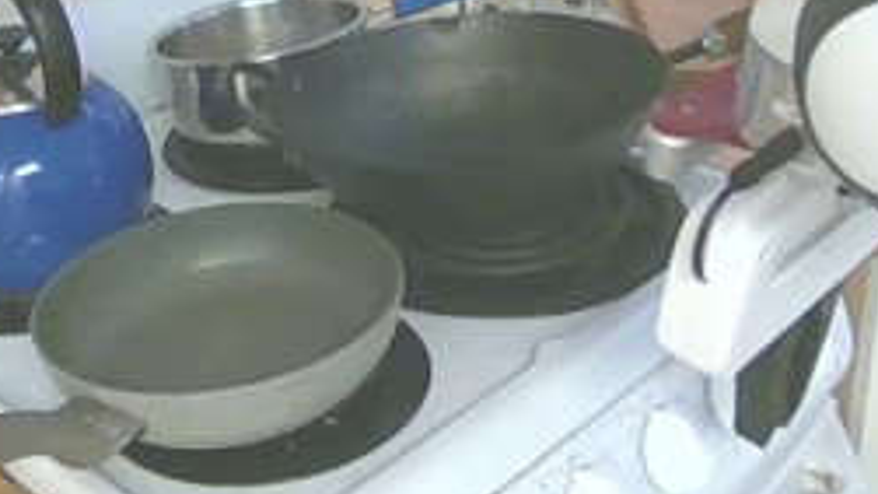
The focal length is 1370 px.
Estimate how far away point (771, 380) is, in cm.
66.2
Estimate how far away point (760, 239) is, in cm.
55.2
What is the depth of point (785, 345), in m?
0.643
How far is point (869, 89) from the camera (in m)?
0.435
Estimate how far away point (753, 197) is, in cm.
56.4
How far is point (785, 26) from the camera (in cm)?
56.6
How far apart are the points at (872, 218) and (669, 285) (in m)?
0.124
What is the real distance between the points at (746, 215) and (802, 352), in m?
0.140
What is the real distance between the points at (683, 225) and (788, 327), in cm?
10.8
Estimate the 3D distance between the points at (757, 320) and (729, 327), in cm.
2.3
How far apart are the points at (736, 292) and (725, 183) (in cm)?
4.5
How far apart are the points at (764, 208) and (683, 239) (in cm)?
3.5
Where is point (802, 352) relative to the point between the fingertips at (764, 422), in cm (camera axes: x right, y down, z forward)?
0.6, -4.3, -3.5
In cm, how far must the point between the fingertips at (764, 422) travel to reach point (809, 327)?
7.0
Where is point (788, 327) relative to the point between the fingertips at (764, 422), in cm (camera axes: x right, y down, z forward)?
-0.9, -5.9, -5.9
